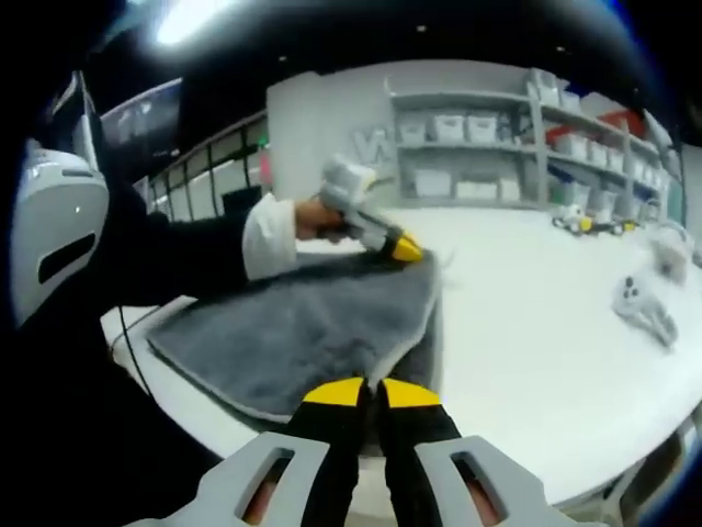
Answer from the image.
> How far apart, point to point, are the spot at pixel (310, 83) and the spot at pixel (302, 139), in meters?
0.843 m
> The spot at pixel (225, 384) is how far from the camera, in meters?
0.164 m
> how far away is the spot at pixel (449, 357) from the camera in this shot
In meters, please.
0.188 m
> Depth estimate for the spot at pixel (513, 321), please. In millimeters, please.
216 mm
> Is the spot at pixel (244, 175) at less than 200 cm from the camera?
no
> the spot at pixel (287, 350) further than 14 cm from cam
yes
